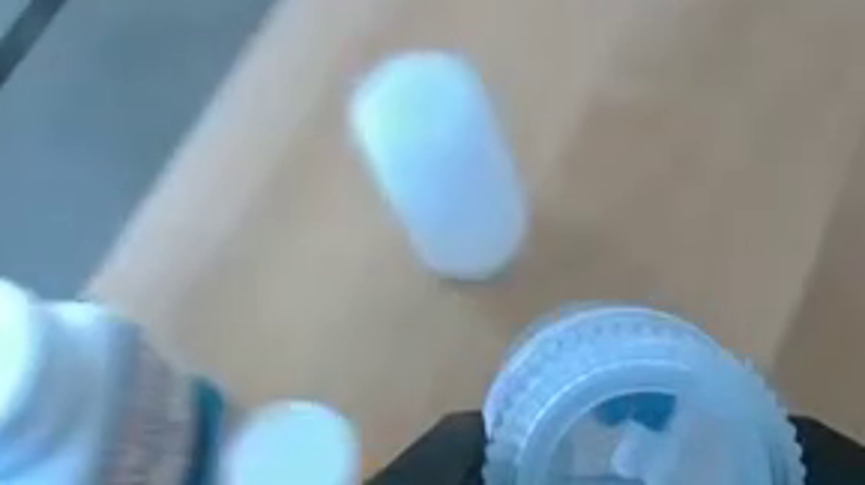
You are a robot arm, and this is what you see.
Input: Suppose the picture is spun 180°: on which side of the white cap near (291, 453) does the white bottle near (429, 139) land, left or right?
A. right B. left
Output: B.
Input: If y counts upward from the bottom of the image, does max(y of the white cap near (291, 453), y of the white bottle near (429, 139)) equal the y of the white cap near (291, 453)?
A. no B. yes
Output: A.
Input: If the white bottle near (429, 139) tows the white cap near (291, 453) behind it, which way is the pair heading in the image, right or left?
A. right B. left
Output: A.
